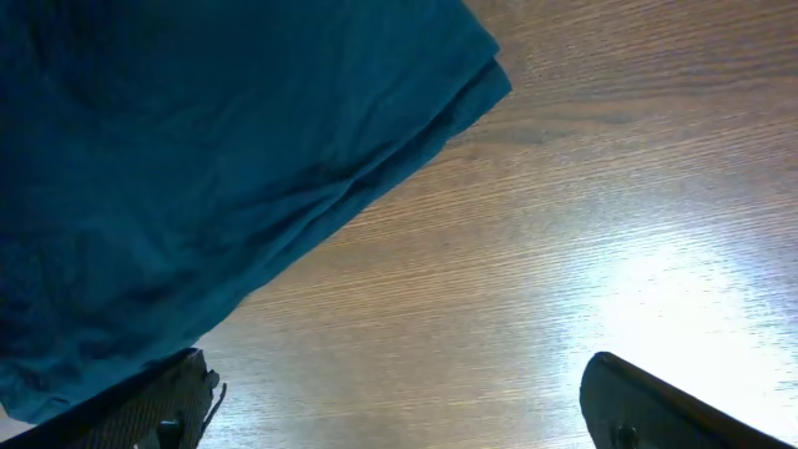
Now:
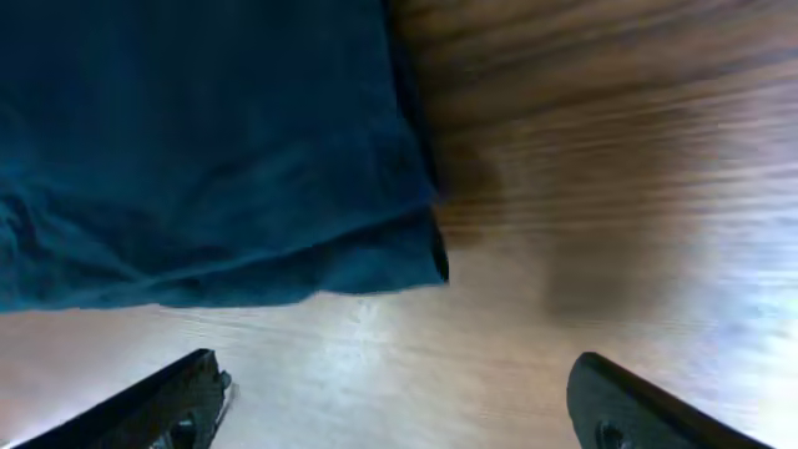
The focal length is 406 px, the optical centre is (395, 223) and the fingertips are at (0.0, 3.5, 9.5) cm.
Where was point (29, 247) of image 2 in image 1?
[60, 286]
